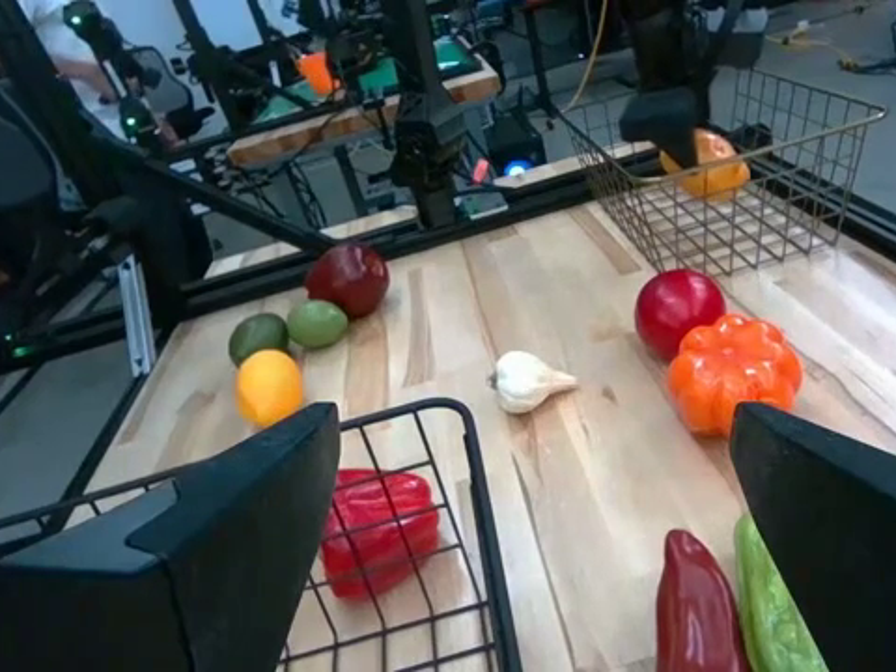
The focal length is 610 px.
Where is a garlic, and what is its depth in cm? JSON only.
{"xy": [523, 381], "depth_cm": 44.4}
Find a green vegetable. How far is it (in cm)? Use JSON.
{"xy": [316, 318], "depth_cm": 59.7}
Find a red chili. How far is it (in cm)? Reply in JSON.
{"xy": [714, 635], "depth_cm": 26.2}
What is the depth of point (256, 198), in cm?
173.4
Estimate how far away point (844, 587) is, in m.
0.079
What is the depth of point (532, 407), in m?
0.450
